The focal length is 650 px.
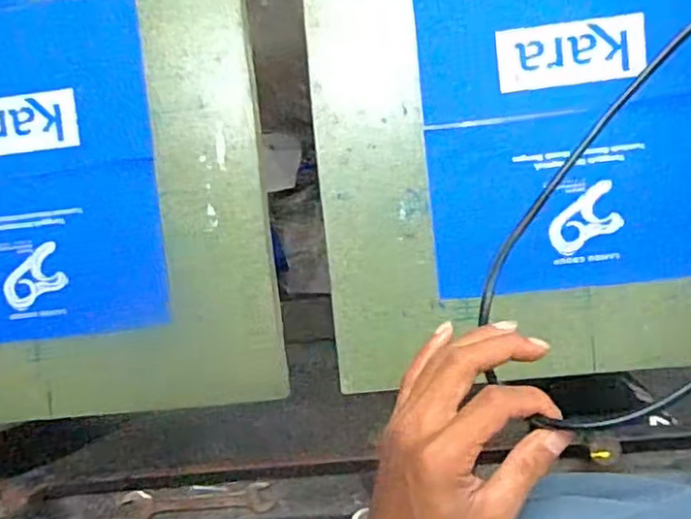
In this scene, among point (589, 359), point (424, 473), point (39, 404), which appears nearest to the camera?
point (424, 473)

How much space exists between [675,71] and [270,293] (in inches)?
15.39

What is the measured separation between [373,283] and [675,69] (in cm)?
30.7

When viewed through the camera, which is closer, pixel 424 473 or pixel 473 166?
pixel 424 473

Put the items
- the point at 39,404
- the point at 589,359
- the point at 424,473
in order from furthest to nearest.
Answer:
1. the point at 39,404
2. the point at 589,359
3. the point at 424,473

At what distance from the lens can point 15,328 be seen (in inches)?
24.20

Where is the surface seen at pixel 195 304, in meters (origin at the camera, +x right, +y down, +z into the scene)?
(-0.139, 0.044, 0.606)

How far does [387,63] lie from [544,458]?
0.384 metres

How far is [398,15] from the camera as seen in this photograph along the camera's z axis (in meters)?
0.586

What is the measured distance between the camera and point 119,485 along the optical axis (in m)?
0.598

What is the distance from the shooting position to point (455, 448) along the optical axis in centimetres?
31.0

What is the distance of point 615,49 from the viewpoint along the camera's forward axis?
56.3 cm

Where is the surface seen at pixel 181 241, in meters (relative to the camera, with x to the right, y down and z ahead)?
(-0.149, -0.014, 0.604)

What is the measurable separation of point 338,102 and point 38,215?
298 mm

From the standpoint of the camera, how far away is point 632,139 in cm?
56.5

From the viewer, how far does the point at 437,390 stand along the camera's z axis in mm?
334

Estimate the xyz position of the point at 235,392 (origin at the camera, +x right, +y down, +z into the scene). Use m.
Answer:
(-0.103, 0.127, 0.603)

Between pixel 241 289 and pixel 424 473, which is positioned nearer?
pixel 424 473

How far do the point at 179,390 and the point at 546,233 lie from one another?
1.193 feet

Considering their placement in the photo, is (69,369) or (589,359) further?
(69,369)

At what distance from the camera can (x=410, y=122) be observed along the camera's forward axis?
1.908 ft

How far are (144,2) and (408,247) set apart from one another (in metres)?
0.313

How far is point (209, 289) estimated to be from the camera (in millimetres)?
603
